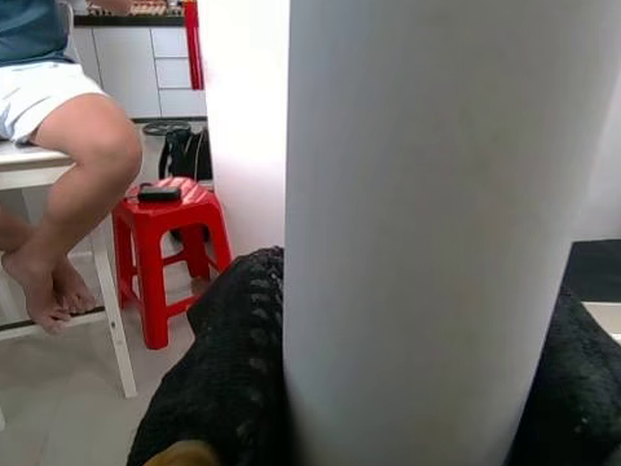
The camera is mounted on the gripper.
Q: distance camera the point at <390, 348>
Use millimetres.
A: 53
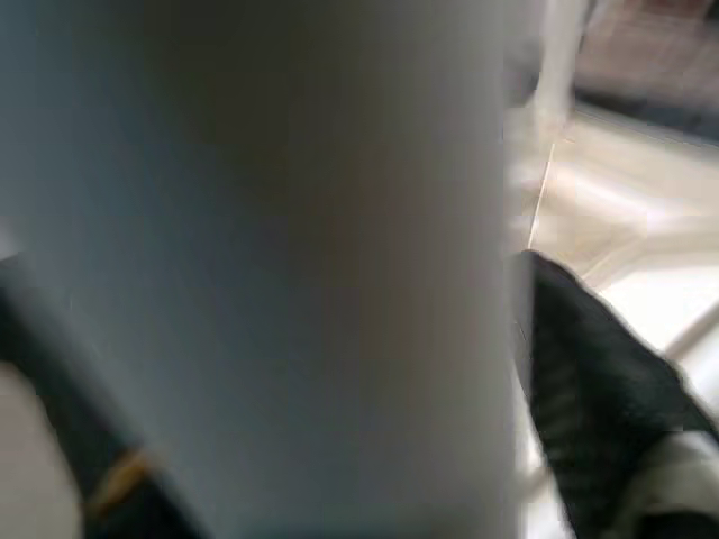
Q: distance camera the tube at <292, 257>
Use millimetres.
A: 47
